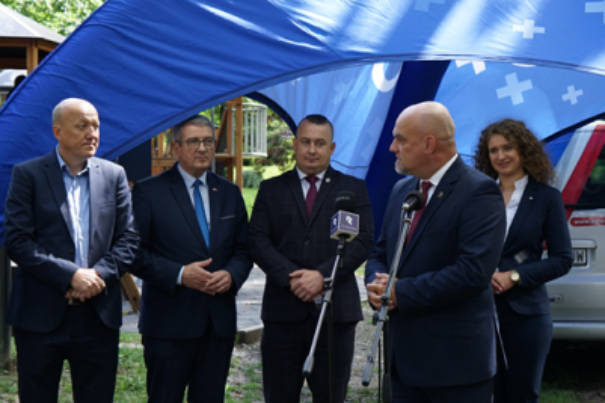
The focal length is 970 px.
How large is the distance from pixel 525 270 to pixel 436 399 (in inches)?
48.8

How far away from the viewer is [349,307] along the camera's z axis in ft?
16.2

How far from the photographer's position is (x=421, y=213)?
13.0ft

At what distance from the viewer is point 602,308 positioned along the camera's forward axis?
24.6 ft

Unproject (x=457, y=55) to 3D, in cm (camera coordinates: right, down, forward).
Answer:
(71, -66, 443)

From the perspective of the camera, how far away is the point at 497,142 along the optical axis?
5059 mm

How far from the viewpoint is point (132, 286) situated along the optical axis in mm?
9931

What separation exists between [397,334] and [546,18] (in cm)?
173

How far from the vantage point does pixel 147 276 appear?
481 cm

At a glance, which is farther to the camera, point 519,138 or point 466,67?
point 466,67

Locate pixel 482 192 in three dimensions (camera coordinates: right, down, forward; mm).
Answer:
(710, -36, 3836)

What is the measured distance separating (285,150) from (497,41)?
28.2 m

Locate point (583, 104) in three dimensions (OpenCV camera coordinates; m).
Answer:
(2.13, -0.73, 7.36)

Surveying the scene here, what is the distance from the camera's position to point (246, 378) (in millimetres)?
8514

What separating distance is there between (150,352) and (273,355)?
2.05 ft

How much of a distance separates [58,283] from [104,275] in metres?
0.22

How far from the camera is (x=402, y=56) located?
4.44 metres

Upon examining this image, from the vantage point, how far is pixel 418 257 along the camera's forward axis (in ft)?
12.8

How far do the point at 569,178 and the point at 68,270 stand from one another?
468 centimetres

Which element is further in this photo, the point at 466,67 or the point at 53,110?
the point at 466,67
